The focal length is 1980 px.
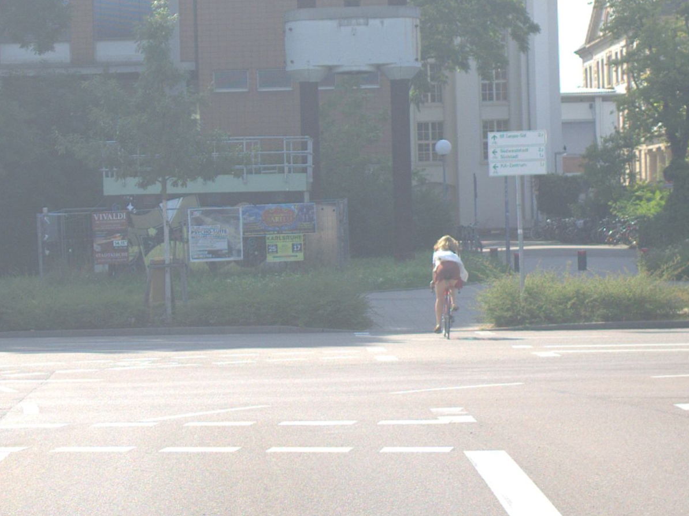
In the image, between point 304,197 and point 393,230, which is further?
point 393,230

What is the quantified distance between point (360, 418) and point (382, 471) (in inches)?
136

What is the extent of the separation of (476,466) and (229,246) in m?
33.7

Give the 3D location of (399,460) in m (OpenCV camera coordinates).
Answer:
(0.33, 1.21, 11.98)

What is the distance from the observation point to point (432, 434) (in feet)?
44.3

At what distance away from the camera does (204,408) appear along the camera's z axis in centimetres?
1619

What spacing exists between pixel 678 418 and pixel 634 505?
13.5 ft

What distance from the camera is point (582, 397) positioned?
16309 millimetres

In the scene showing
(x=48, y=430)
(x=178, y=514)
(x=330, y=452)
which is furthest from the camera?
(x=48, y=430)

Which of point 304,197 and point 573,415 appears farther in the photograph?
point 304,197

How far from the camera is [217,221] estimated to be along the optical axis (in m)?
44.9

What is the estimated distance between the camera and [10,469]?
1189 centimetres

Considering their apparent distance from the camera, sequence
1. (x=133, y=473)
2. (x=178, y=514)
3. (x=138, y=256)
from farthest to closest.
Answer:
(x=138, y=256), (x=133, y=473), (x=178, y=514)

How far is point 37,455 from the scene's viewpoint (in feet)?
41.1

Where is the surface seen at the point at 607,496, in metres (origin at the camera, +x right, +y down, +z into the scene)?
(1.35, 1.22, 10.25)

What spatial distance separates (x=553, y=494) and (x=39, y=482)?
289 cm

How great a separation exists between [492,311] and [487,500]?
87.6 feet

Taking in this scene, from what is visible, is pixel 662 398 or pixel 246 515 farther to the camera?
pixel 662 398

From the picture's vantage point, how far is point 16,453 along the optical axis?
12.6 m

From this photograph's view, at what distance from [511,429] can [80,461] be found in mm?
3241

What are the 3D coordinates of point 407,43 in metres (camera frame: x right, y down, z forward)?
(1.65, -5.59, 51.80)

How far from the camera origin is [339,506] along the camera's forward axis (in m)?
10.1

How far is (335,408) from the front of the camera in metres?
15.8
